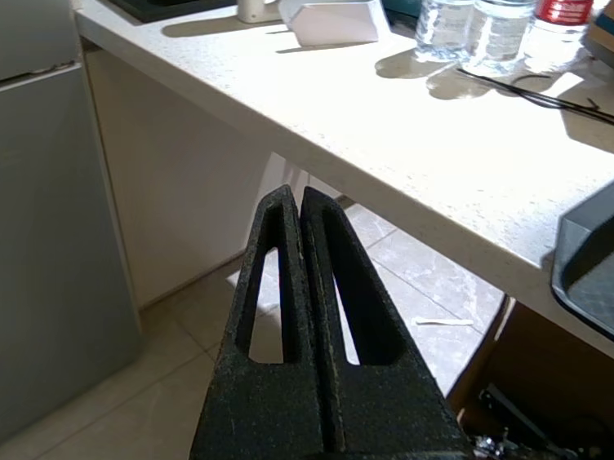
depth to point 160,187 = 1185mm
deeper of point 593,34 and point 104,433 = point 104,433
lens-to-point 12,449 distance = 1121mm
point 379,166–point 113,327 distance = 892mm
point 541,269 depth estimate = 422mm
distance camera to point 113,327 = 1184mm
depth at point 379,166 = 518mm
